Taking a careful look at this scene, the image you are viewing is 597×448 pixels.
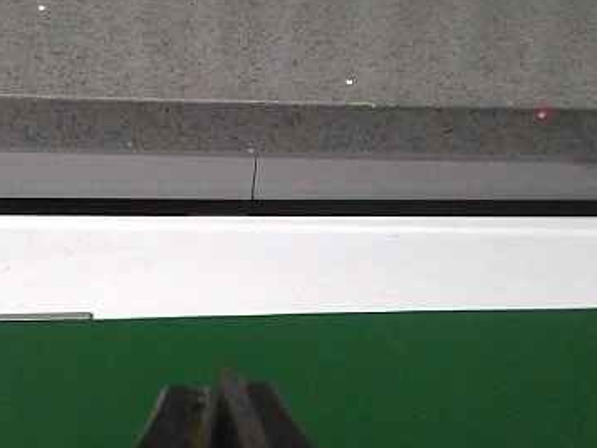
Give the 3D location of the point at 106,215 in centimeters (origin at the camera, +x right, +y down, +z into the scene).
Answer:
(-14.1, -0.6, 59.6)

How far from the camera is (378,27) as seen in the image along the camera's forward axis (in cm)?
67.6

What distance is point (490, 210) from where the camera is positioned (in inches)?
25.58

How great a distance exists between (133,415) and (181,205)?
27.0 cm

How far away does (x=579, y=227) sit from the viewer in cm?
64.3

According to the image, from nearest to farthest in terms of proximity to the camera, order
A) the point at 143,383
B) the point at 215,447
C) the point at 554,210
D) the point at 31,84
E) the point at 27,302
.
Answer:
the point at 215,447 → the point at 143,383 → the point at 27,302 → the point at 31,84 → the point at 554,210

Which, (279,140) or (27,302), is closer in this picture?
(27,302)

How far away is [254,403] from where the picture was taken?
108 mm

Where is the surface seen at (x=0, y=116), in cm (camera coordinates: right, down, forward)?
(-20.0, -7.2, 54.0)

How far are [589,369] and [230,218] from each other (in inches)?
11.07

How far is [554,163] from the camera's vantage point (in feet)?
2.08

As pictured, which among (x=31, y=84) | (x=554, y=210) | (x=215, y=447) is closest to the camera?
(x=215, y=447)

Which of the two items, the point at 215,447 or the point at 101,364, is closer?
the point at 215,447

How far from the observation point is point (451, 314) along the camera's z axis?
44.0 cm

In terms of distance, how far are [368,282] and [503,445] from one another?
206mm

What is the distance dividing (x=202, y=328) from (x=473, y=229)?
0.934 feet

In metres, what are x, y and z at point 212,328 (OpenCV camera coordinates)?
(-0.043, 0.052, 0.411)

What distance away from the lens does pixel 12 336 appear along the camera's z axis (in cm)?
38.9

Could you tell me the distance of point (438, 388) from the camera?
39.6cm

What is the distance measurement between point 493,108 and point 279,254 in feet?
0.58

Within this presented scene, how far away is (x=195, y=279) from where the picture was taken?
549 mm

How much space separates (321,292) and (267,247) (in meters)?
0.06

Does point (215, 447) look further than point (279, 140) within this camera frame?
No
